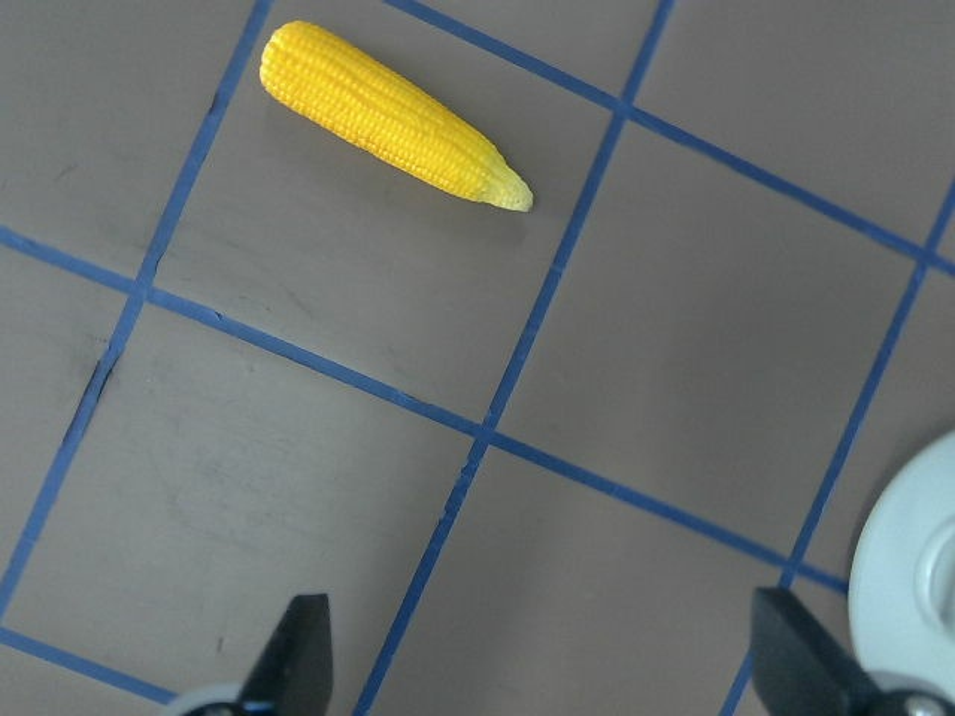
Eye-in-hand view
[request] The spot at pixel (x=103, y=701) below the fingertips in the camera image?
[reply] yes
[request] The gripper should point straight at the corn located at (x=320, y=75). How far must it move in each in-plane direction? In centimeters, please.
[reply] left: 10.7 cm, up: 19.7 cm
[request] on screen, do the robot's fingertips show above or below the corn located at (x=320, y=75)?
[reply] below
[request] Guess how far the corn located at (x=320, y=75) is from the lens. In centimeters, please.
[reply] approx. 40.2 cm
